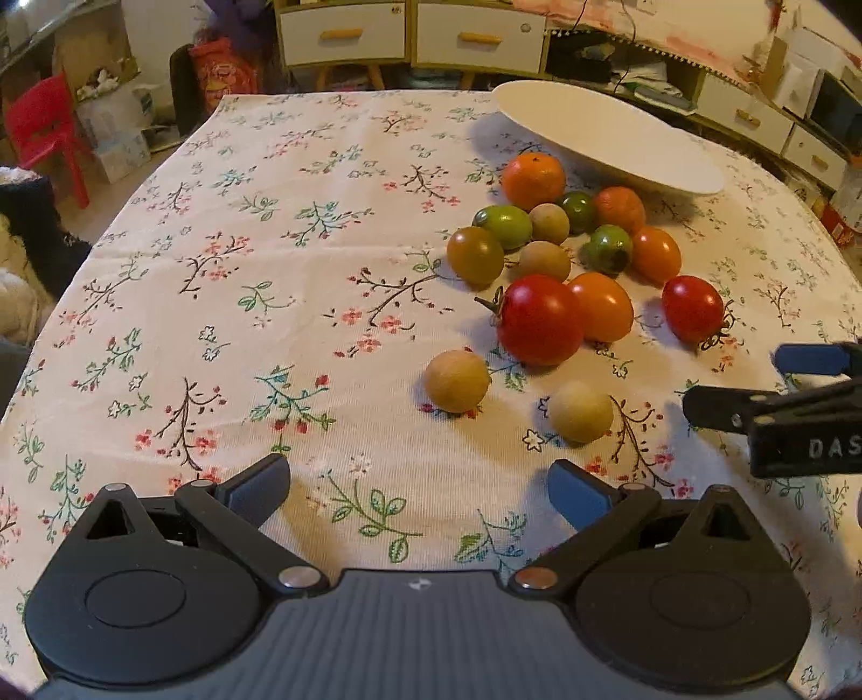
### If the items were numbered upward starting from the bottom of the picture, which of the tomato at 693,305 or the tan fruit at 579,412 gets the smaller number?
The tan fruit.

### Which side of the small fruit at 456,380, left or right in the camera view, faces away from the tomato at 693,305?
Left.

### Suppose the image is mirrored across its vertical midline. Is the tomato at 693,305 then right or left of centre?
Left.

